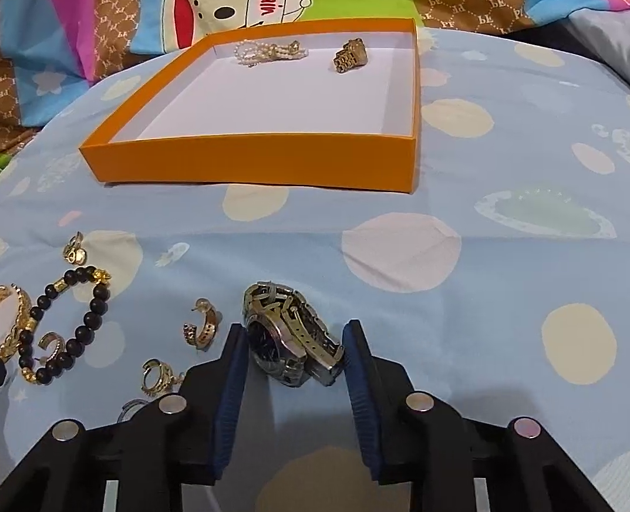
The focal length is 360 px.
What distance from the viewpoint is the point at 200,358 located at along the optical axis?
13.3cm

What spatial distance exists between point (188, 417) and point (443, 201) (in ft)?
0.46

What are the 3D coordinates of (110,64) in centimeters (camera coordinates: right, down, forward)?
(-33.1, -31.3, 46.5)

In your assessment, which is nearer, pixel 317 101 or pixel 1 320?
pixel 1 320

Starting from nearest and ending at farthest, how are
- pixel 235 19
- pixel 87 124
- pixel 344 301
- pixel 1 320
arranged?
1. pixel 344 301
2. pixel 1 320
3. pixel 87 124
4. pixel 235 19

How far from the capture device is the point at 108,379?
131 millimetres

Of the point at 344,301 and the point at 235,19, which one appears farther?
the point at 235,19

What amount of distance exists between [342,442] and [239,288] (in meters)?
0.07

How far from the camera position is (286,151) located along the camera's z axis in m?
0.17

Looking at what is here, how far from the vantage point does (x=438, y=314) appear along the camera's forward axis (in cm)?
12.9

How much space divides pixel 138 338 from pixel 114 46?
0.53 meters

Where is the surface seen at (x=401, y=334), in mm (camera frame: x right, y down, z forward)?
(31, 28, 127)

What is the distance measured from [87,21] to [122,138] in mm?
471

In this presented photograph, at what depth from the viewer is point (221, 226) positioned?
17.4 cm

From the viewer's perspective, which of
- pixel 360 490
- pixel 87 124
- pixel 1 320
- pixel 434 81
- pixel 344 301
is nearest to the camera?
pixel 360 490

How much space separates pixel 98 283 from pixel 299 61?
24.9 centimetres

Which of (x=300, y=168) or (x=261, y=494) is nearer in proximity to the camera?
(x=261, y=494)

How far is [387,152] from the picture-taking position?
15.3 centimetres

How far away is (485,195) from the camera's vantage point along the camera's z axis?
16.1 cm

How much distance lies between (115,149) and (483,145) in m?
0.22

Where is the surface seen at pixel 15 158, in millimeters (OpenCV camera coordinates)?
(-353, -113, 310)

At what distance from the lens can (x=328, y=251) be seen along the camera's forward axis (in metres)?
0.15

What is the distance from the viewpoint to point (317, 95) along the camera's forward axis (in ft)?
0.81
